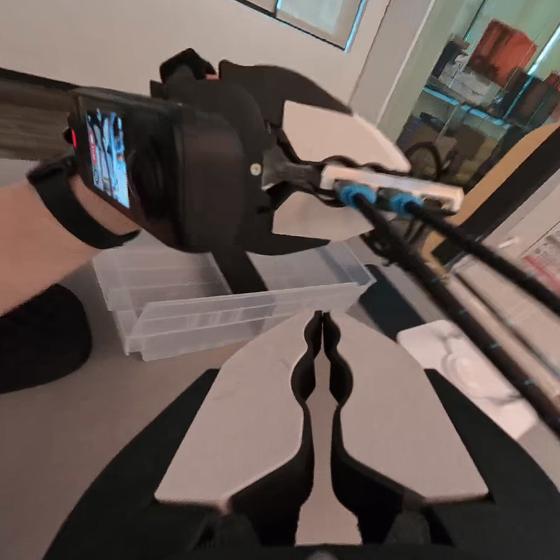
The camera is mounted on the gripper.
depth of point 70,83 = 2518 millimeters
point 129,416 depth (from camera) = 330 millimeters
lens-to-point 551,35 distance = 4184 millimeters
